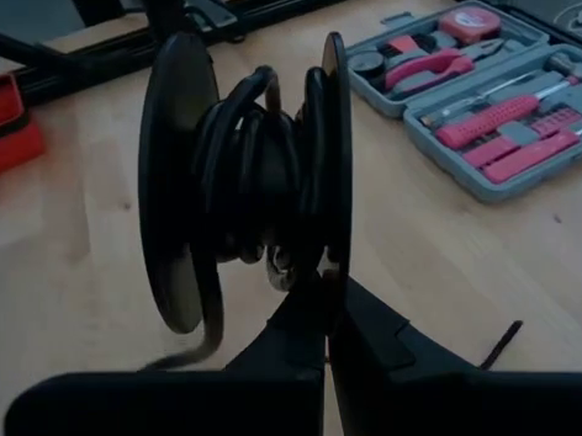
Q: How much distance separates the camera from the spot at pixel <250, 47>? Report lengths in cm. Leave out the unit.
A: 53.4
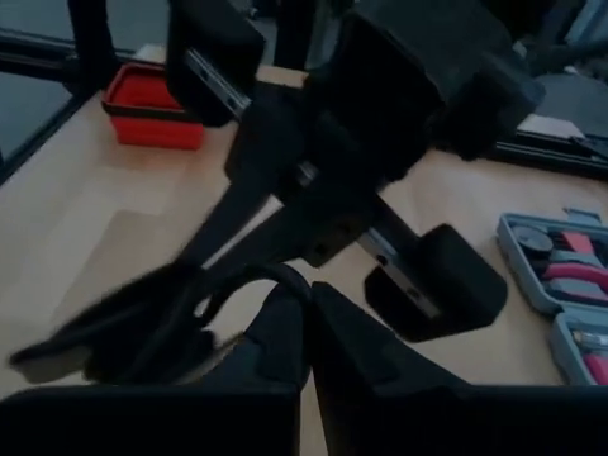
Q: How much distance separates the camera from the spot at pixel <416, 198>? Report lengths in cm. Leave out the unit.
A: 49.1
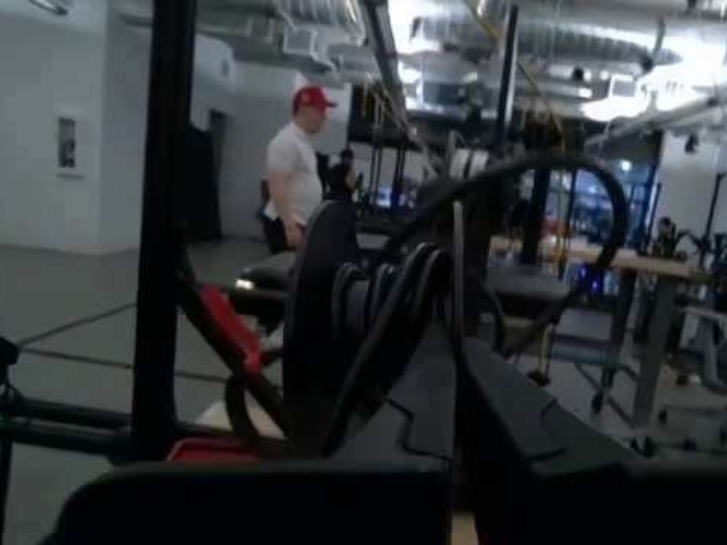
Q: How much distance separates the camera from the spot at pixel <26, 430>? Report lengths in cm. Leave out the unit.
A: 64.3
